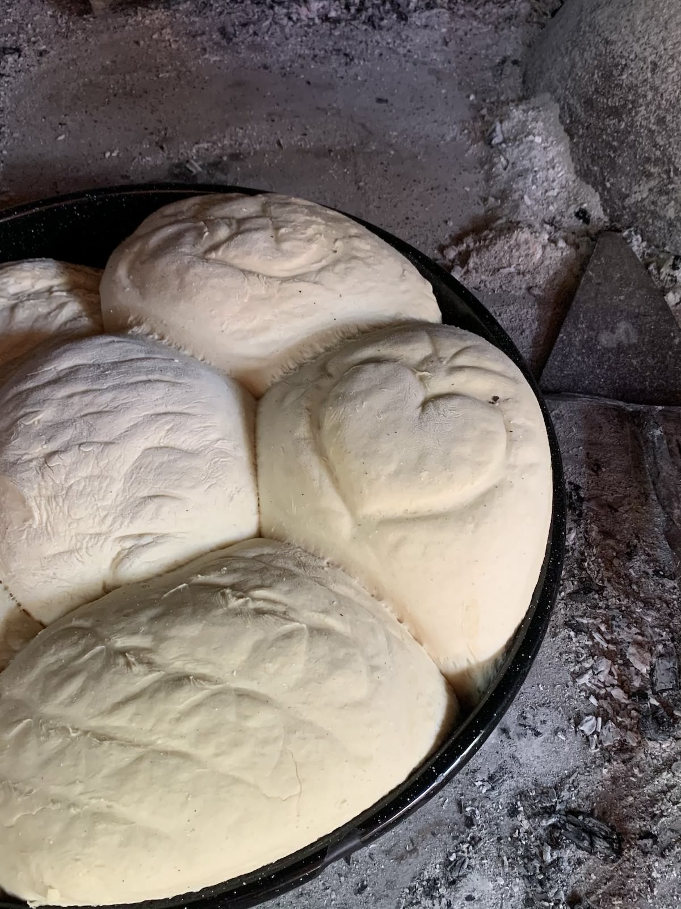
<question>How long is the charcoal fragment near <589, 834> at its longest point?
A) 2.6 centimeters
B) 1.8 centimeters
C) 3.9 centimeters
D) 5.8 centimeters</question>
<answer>C</answer>
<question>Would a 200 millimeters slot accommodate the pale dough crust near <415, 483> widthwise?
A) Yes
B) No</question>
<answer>A</answer>
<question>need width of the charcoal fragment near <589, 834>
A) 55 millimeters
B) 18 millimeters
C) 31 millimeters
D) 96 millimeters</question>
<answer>B</answer>
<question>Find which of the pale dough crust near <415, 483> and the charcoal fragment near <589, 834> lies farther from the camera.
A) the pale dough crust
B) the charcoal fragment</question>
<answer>B</answer>
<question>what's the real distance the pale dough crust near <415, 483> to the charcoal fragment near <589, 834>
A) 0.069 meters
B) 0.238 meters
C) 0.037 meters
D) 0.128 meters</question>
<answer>B</answer>
